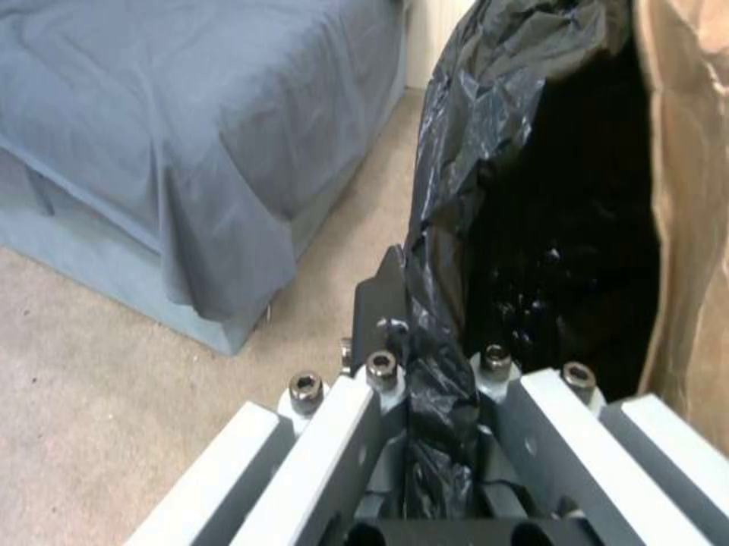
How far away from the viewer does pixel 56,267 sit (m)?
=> Roughly 0.682 m.
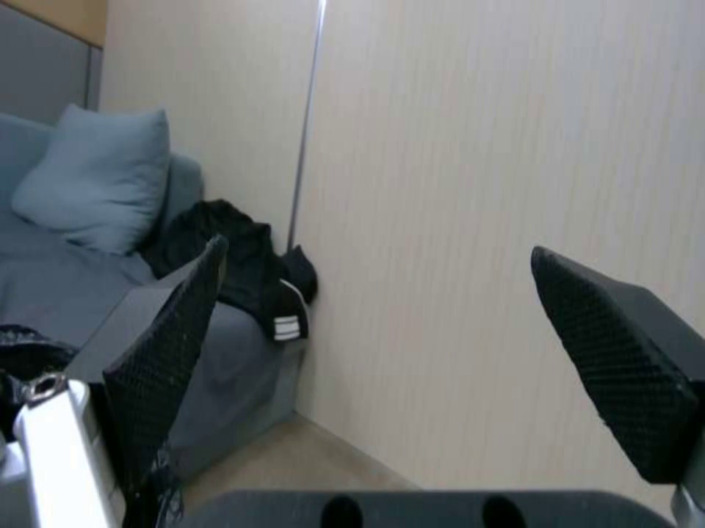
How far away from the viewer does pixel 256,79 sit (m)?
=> Roughly 1.206 m.
